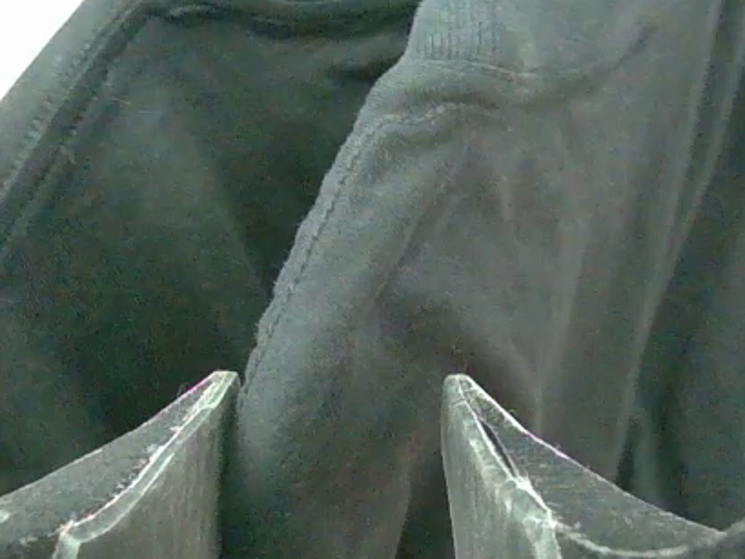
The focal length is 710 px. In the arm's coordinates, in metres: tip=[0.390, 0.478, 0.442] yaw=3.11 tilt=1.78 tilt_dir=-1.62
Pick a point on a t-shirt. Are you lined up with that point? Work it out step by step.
T-shirt: pixel (348, 173)
Going straight down, the gripper lands at: (339, 394)
Error right in the picture ≈ 0.005 m
Error up in the picture ≈ 0.013 m
Picture right, in the arm's axes = (cos(yaw), sin(yaw)) = (cos(3.11), sin(3.11)) = (-1.000, 0.032)
Picture up, in the arm's axes = (-sin(yaw), cos(yaw)) = (-0.032, -1.000)
Move = error right × picture right + error up × picture up = 0.005 × (-1.000, 0.032) + 0.013 × (-0.032, -1.000) = (-0.005, -0.013) m
Goal = tip + move = (0.390, 0.478) + (-0.005, -0.013) = (0.385, 0.465) m
Distance to move = √((-0.005)² + (-0.013)²) = 0.014 m
Lined up (within 0.02 m)? 0.014 < 0.02, so yes
